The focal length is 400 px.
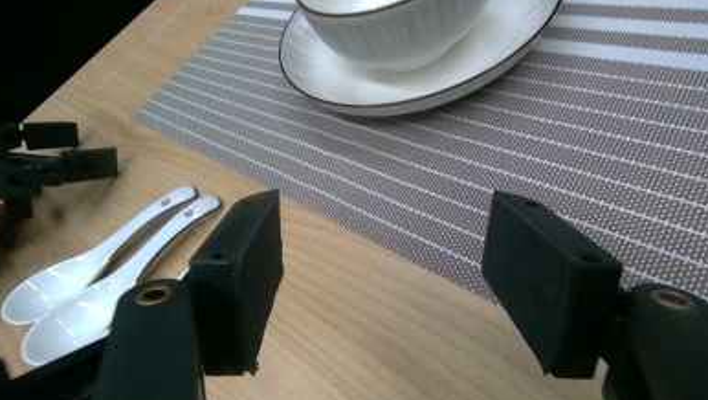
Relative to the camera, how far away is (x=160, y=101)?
36.2 centimetres

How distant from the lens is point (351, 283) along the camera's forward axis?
0.644 feet

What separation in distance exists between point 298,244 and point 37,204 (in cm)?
27.4

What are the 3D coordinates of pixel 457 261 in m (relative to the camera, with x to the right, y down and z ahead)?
(0.048, 0.028, 0.184)

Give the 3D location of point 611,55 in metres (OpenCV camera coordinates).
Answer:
(0.140, -0.078, 0.219)

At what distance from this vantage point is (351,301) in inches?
7.52

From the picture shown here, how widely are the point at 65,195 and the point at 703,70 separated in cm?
44.0

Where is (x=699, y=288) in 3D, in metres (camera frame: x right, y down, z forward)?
(0.127, 0.033, 0.148)

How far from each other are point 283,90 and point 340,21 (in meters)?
0.115

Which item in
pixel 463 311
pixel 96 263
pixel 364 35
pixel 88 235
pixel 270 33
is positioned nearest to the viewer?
pixel 463 311

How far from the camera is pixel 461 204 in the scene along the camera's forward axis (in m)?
0.200

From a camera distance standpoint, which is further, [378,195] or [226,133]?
[226,133]

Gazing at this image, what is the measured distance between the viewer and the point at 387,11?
0.624ft

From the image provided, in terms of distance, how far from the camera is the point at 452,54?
252 millimetres

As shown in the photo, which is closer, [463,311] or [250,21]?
[463,311]

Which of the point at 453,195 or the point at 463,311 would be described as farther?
the point at 453,195

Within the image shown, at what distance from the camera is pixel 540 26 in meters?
0.208

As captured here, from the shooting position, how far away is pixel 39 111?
456mm

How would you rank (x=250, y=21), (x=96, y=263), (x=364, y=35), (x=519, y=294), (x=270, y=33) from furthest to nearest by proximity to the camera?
(x=250, y=21) > (x=270, y=33) > (x=96, y=263) > (x=364, y=35) > (x=519, y=294)

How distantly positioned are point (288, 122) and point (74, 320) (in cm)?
18.2

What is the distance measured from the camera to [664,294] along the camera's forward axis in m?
0.067

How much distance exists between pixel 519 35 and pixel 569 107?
0.055m

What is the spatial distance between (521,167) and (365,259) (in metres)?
0.090
